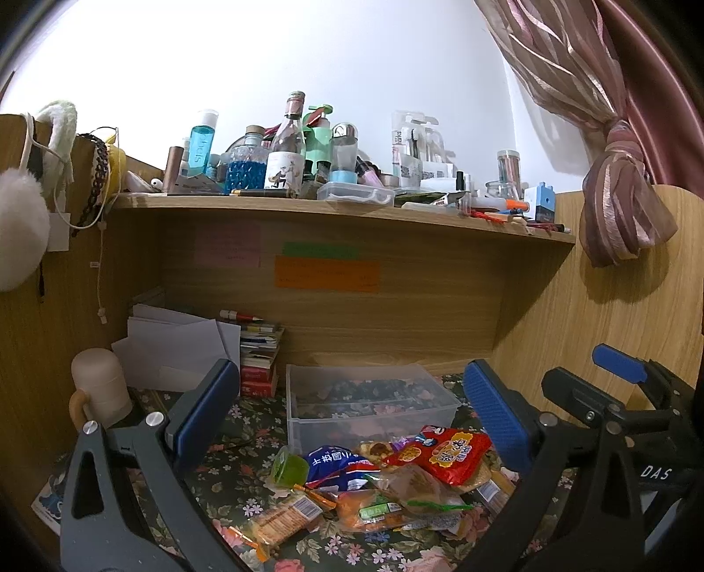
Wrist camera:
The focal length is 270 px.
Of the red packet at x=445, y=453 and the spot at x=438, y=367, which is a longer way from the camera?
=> The spot at x=438, y=367 is the more distant one.
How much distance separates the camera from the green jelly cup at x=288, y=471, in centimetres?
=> About 25.0cm from the camera.
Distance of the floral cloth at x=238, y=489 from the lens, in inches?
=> Around 8.9in.
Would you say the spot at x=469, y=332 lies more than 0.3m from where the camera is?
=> Yes
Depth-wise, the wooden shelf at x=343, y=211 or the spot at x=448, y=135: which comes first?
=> The wooden shelf at x=343, y=211 is nearer the lens.
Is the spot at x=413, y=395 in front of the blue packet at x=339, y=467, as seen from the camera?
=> No
